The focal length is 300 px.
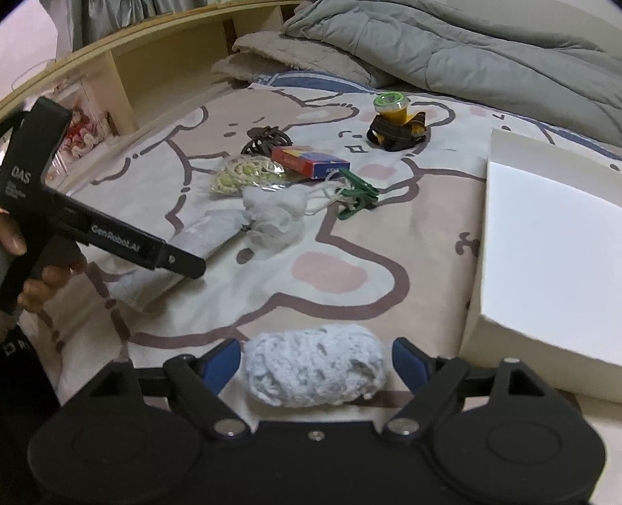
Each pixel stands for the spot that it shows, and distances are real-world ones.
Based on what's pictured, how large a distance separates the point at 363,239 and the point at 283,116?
1.361 feet

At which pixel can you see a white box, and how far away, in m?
(551, 252), 0.215 m

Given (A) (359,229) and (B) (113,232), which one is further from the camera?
(A) (359,229)

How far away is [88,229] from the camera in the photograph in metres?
0.14

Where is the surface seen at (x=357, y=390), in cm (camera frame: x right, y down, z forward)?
(2.1, 6.3, 12.5)

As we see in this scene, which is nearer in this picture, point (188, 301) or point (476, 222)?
point (188, 301)

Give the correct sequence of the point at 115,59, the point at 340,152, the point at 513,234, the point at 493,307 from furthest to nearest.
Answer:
the point at 115,59 → the point at 340,152 → the point at 513,234 → the point at 493,307

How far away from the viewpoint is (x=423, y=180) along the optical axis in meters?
0.33

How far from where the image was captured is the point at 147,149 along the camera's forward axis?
0.48m

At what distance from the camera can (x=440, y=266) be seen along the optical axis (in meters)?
0.23

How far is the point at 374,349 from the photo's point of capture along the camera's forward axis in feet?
0.41

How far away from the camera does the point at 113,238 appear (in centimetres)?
14.7

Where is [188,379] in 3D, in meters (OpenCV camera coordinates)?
(-0.035, 0.035, 0.073)

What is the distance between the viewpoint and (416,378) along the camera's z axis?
0.10 meters

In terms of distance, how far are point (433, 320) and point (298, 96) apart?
0.61m

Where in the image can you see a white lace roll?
(314, 367)

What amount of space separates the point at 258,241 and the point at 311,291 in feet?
0.26

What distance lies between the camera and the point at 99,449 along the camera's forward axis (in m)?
0.04

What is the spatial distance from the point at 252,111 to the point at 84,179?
0.41 m
